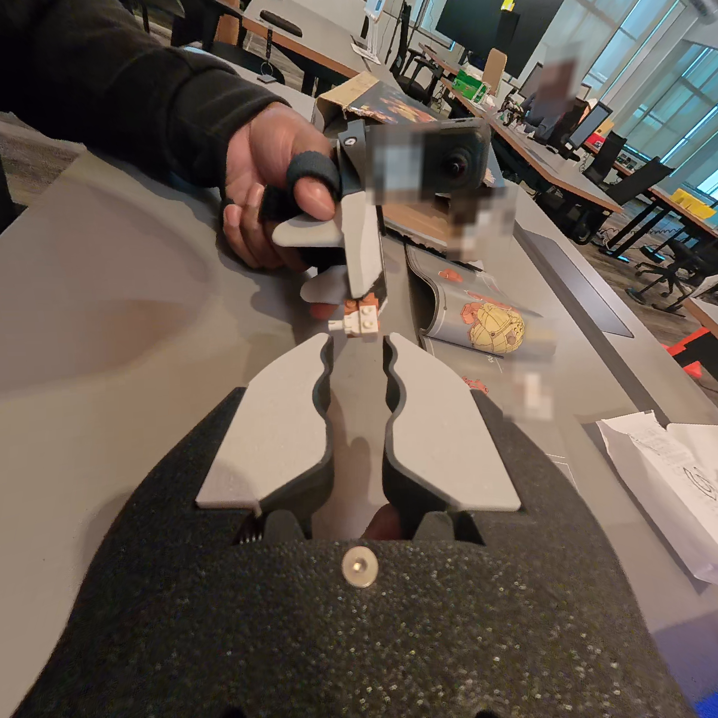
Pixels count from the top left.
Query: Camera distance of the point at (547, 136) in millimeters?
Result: The point at (547, 136) sits about 2646mm away.
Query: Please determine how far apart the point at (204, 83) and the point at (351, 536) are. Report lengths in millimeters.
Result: About 321mm, straight-line.
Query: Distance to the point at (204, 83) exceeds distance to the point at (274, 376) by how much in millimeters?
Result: Just about 122mm.
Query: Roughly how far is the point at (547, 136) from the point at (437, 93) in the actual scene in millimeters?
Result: Roughly 2384mm.
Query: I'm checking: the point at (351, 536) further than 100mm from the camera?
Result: Yes
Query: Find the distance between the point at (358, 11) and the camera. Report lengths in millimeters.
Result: 4530mm or so.
